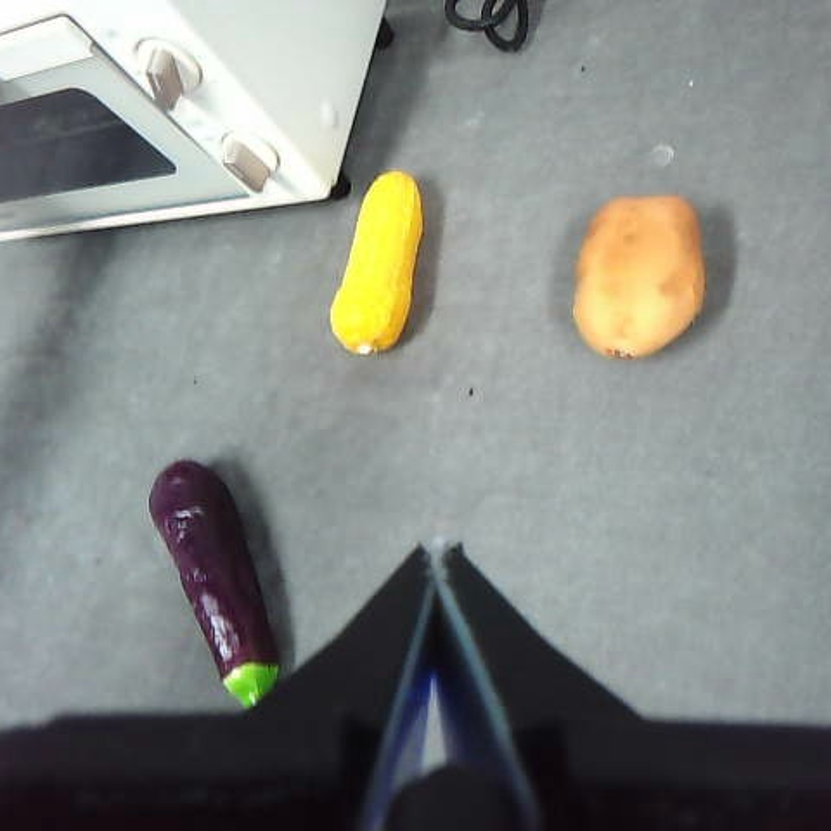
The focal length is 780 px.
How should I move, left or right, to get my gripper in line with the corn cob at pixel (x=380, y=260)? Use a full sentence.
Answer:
In this image, the corn cob at pixel (x=380, y=260) sits on the gripper's left.
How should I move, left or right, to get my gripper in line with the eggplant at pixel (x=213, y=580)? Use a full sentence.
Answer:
In this image, the eggplant at pixel (x=213, y=580) sits on the gripper's left.
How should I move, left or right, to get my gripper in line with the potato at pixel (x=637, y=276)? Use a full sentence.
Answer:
In this image, the potato at pixel (x=637, y=276) sits on the gripper's right.
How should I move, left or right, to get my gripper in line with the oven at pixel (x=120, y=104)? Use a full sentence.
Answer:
In this image, the oven at pixel (x=120, y=104) sits on the gripper's left.
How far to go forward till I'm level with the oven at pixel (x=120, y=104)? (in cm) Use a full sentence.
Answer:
Along the tool axis, the oven at pixel (x=120, y=104) sits beyond the tool tip by 39.8cm.
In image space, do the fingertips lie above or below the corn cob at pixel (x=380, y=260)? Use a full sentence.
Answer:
The fingertips appear below the corn cob at pixel (x=380, y=260) in the photo.
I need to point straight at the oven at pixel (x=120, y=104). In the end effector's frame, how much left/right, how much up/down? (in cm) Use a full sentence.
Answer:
The alignment correction needed for the oven at pixel (x=120, y=104) in the gripper's frame is 19.6cm left and 7.5cm up.
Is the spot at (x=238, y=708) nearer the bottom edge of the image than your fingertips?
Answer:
Yes.
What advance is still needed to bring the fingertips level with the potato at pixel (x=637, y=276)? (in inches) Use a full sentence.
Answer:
The approach-axis offset between the TCP and the potato at pixel (x=637, y=276) is 10.3in.
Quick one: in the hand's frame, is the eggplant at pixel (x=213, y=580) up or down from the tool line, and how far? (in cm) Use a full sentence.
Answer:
For the arm to point straight at the eggplant at pixel (x=213, y=580), its up/down shift in the tool frame is 17.3cm down.
